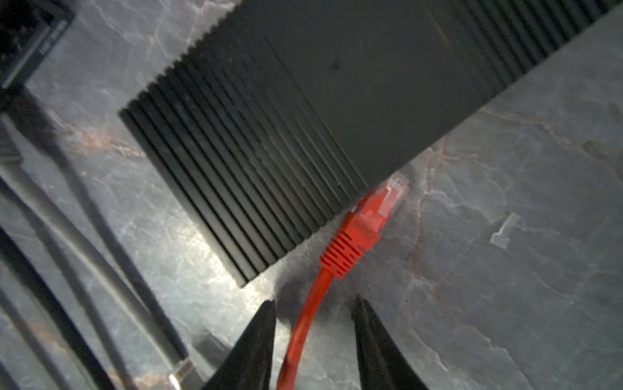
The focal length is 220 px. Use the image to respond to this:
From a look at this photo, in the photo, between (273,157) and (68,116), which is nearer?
(273,157)

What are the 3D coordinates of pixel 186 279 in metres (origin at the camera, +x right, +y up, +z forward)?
(-0.060, -0.041, 0.103)

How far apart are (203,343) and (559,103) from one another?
0.588 feet

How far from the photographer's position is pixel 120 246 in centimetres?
10.4

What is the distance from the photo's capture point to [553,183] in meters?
0.086

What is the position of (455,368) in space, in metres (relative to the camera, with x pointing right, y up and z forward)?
(0.062, -0.074, 0.096)

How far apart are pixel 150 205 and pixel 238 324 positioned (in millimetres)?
66

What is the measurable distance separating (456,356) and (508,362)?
0.022 meters

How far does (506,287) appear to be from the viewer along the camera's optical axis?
0.091 m

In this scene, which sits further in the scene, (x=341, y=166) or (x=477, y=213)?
(x=477, y=213)

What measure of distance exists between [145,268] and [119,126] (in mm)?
62

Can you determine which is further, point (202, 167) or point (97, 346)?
point (97, 346)

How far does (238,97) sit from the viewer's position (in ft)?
0.221

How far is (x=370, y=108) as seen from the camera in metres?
0.064

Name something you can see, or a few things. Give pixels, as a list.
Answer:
- cable [303,324]

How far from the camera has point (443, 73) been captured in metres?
0.061

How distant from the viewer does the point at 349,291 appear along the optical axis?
9.7 centimetres

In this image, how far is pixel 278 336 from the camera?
10.2 centimetres
